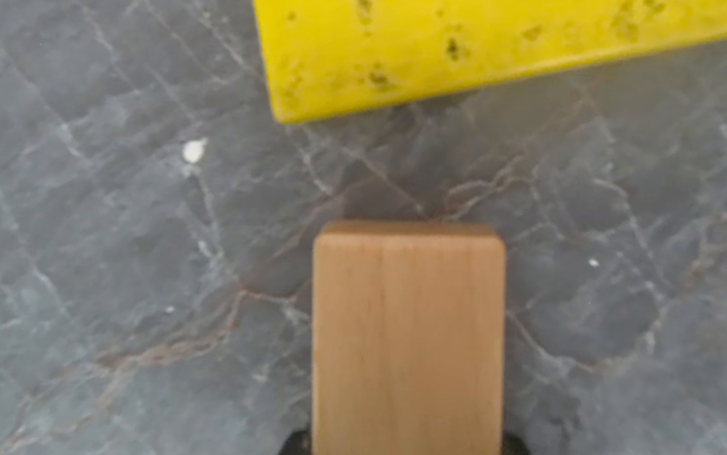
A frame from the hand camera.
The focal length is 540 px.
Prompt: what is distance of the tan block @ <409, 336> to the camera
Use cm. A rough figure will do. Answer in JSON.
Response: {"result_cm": 8}

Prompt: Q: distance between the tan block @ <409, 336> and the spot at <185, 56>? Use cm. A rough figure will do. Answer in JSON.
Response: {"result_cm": 6}

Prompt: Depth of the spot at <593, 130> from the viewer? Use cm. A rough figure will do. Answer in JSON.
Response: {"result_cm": 9}

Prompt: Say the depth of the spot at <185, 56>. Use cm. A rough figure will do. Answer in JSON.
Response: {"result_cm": 10}

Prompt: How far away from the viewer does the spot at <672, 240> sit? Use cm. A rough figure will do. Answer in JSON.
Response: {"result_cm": 9}

